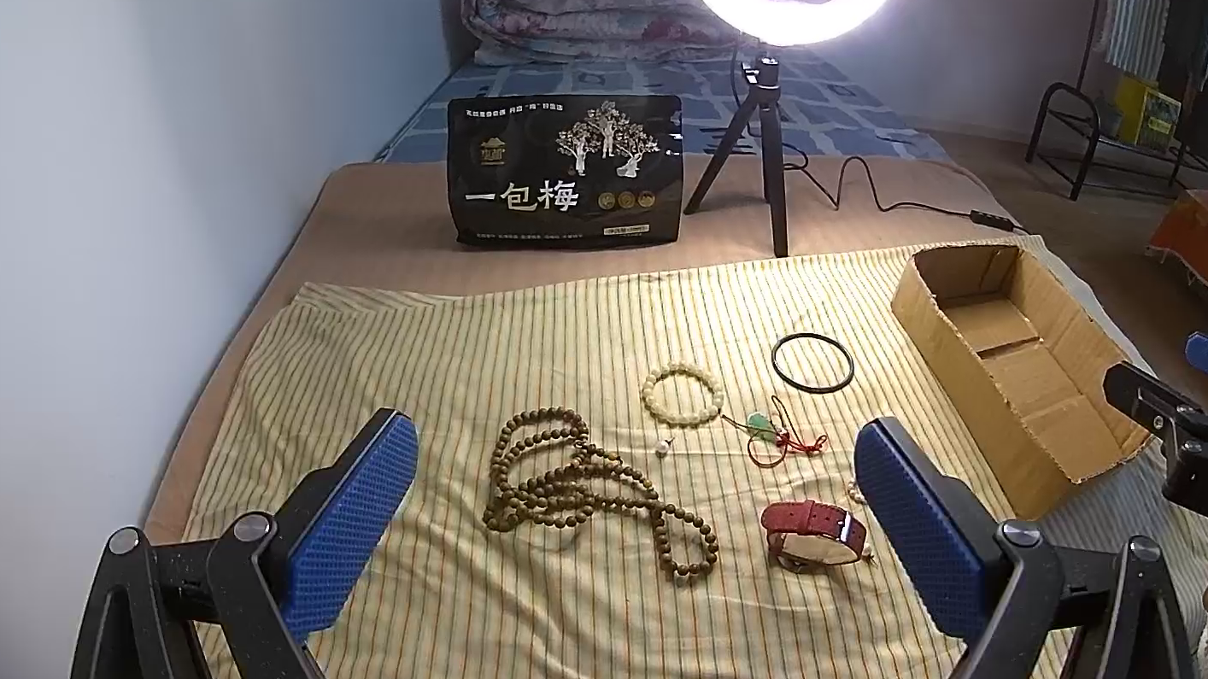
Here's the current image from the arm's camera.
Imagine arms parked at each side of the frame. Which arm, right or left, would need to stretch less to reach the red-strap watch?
right
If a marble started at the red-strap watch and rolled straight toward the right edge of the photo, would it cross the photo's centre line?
no
